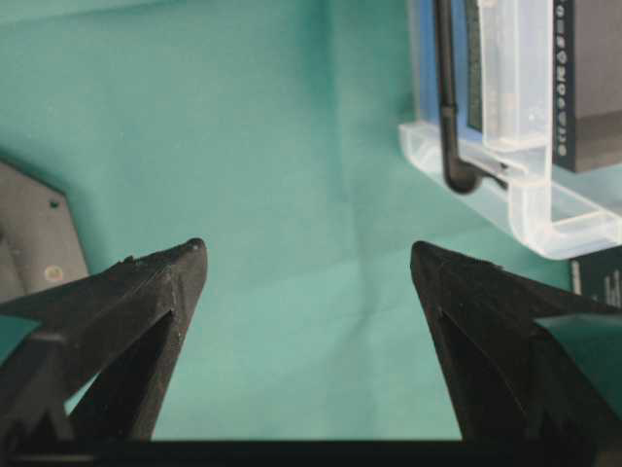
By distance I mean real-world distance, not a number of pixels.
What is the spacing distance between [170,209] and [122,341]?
297 millimetres

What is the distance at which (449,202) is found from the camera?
1.502 feet

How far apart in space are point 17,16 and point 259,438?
13.50 inches

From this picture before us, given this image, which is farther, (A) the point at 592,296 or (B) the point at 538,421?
(A) the point at 592,296

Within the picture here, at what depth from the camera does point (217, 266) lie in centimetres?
42.8

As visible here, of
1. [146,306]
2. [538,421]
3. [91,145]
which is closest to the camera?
[538,421]

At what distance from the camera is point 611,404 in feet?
0.287

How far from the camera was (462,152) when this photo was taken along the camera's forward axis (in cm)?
33.9

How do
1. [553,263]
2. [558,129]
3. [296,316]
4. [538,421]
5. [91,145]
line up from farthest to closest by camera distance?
[553,263] → [296,316] → [91,145] → [558,129] → [538,421]

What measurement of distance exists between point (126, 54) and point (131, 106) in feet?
0.100

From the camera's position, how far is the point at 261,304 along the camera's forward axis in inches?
17.59

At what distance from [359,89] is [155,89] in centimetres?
13.2

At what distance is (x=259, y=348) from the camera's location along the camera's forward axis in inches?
18.10

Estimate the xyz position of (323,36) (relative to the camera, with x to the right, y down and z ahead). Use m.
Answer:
(0.014, -0.122, 0.392)

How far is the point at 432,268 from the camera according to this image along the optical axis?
143mm

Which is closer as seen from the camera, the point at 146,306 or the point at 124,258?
the point at 146,306

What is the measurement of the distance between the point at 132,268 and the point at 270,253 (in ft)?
0.985

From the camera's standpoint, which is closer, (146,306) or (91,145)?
(146,306)

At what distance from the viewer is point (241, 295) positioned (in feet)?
1.446

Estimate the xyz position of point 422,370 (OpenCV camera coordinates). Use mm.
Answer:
(100, 115, 506)

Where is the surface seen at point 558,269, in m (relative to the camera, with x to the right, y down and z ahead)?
(0.212, 0.034, 0.507)

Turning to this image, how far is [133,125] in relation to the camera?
381mm

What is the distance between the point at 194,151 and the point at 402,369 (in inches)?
9.64
